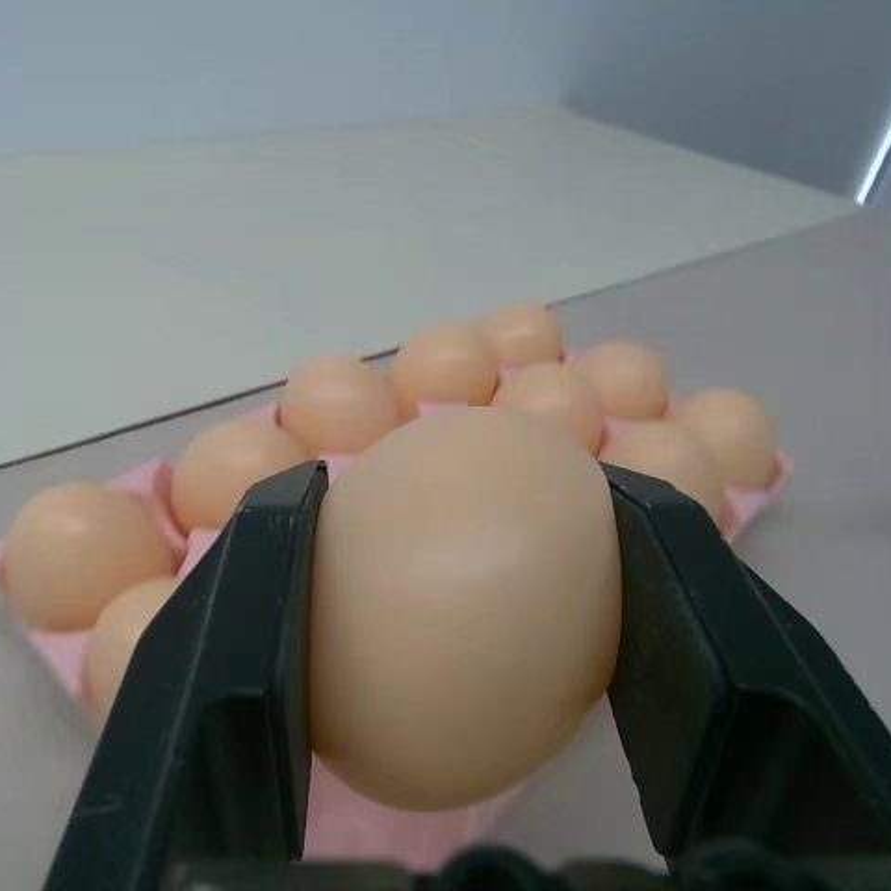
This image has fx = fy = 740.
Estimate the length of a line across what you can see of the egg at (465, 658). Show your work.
Real size: about 4.6 cm
Opposite edges: (465, 409), (465, 804)
Size in the image = 804 - 409 = 395 px
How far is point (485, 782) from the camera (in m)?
0.076
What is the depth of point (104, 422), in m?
0.280
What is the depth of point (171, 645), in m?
0.065
